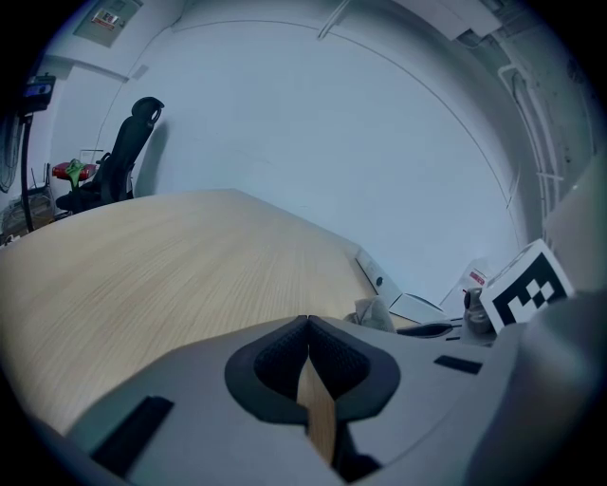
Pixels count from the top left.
**From point (282, 157), how far is point (201, 215) in cm?**
63.1

**Which one is deeper in the image, point (267, 162) or point (201, 215)?**
point (267, 162)

**I want to know how far point (401, 259) is from the camera. Answer in cm.**
97.4

**Camera-to-point (219, 229) range in cm?**
30.8

**camera to point (381, 290) longer than camera to point (290, 149)?**
Nope.

**Checking: how far is point (282, 157) from my camera right now in cm?**
75.7

